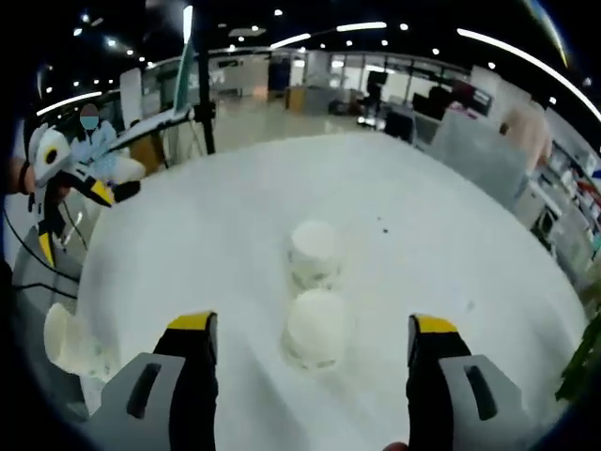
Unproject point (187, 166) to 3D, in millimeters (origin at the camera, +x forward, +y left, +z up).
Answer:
(486, 362, 183)

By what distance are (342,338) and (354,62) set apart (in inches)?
237.34

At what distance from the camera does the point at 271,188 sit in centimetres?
41.1

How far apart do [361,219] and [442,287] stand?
0.620ft

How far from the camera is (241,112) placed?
4688mm

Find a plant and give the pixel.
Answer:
[584, 366]

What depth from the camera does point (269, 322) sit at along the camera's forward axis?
20.7 centimetres

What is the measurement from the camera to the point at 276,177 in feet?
1.480

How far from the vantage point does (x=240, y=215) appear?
1.116ft

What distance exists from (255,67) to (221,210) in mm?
6209

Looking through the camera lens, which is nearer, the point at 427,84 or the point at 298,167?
the point at 298,167

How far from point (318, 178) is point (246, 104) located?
600.4 centimetres

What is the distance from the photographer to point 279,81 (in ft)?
14.963

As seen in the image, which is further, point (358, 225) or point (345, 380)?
point (358, 225)

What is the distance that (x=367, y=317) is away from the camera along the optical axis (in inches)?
8.62

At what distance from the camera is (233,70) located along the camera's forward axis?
4.174 meters

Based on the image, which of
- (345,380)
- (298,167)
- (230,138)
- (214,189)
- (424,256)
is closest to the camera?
(345,380)

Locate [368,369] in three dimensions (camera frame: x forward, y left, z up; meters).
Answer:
(0.170, -0.062, -0.152)
